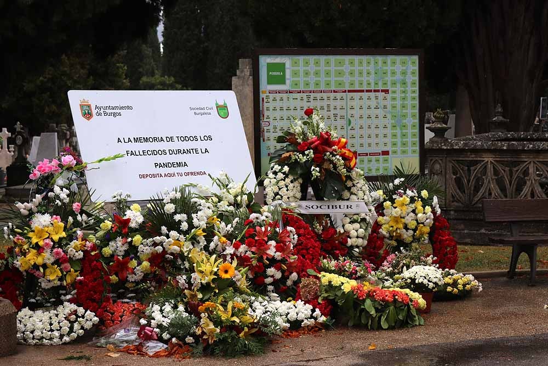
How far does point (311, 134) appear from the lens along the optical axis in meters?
8.53

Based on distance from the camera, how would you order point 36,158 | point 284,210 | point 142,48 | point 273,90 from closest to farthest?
point 284,210, point 273,90, point 36,158, point 142,48

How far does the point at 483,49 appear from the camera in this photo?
19594 mm

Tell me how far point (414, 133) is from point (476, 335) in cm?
387

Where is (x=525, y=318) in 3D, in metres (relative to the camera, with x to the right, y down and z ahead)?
(2.11, 1.14, 7.40)

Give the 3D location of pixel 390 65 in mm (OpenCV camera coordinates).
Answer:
(1348, -1351, 10141)

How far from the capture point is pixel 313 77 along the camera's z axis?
9836 mm

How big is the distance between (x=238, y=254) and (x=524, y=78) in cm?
1415

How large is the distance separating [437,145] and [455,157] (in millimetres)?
315

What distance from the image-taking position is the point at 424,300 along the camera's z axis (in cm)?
741

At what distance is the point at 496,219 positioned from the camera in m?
9.34

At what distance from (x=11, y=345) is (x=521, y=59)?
608 inches

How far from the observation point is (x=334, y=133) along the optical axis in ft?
27.9

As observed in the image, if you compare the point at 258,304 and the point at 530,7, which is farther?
the point at 530,7

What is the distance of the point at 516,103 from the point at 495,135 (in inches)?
234

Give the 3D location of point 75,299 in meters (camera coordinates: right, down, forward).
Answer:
(-1.57, 0.93, 6.99)

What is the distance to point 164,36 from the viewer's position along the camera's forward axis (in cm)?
5209

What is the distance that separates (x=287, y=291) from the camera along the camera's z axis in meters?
7.51

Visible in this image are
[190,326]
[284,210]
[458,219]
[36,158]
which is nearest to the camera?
[190,326]

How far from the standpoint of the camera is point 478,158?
12688mm

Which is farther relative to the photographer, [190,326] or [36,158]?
[36,158]

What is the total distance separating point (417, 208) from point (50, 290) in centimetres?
352
